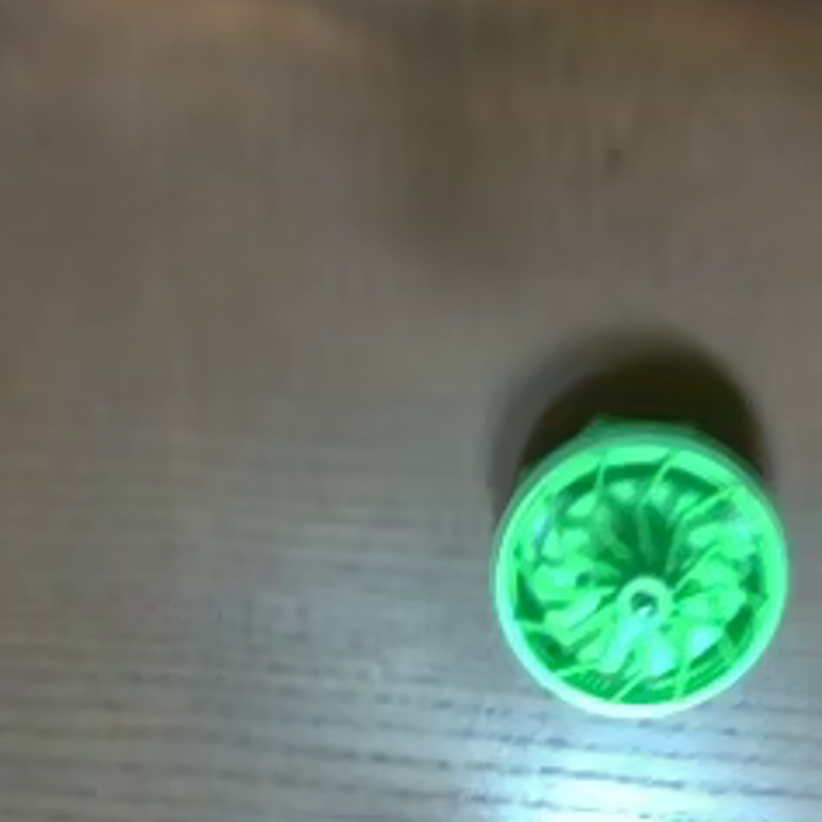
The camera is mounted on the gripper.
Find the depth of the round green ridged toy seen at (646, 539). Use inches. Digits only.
7.6
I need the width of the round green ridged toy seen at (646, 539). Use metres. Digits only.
0.050
